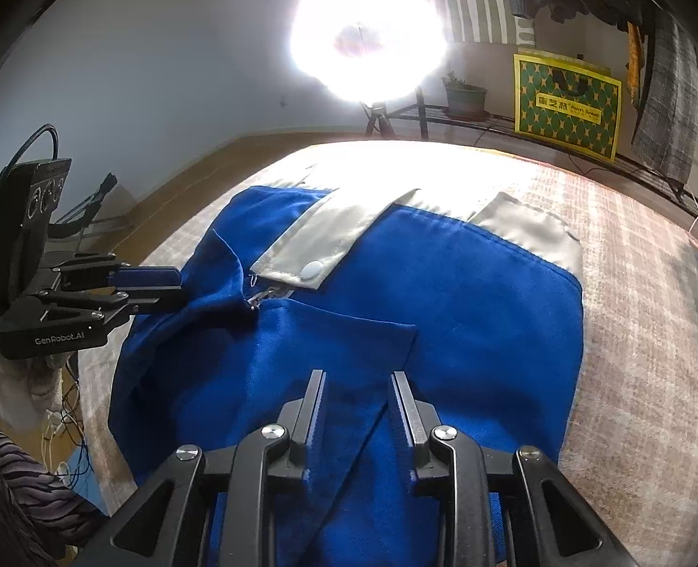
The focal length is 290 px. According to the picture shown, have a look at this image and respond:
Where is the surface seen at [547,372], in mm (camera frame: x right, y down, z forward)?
(87, 38, 98)

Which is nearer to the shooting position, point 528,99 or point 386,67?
point 386,67

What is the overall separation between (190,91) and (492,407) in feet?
8.467

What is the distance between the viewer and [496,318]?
12.1 centimetres

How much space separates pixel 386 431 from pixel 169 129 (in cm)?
252.8

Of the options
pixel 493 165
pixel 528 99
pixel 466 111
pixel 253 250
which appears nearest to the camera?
pixel 253 250

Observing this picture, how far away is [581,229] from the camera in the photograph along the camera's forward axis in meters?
0.212

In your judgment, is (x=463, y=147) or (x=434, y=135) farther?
(x=434, y=135)

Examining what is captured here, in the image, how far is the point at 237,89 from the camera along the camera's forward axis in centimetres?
179.0

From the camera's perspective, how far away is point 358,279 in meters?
0.153

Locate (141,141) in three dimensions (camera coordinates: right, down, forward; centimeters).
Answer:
(-161.4, -114.2, 157.2)

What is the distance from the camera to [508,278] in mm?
134

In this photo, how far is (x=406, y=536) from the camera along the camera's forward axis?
72mm

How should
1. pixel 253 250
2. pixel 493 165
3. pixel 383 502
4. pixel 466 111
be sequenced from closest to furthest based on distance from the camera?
1. pixel 383 502
2. pixel 253 250
3. pixel 493 165
4. pixel 466 111

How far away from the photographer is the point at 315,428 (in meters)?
0.079

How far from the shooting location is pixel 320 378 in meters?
0.106

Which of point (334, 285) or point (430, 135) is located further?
point (430, 135)

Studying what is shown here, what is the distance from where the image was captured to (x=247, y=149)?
1.754m

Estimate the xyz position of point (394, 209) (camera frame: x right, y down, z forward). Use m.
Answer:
(0.030, -0.050, 0.185)

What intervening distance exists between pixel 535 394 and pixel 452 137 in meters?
1.026

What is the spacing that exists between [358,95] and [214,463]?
0.621 metres

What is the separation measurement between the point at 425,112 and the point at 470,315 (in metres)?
1.018

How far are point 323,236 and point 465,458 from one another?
5.78 inches
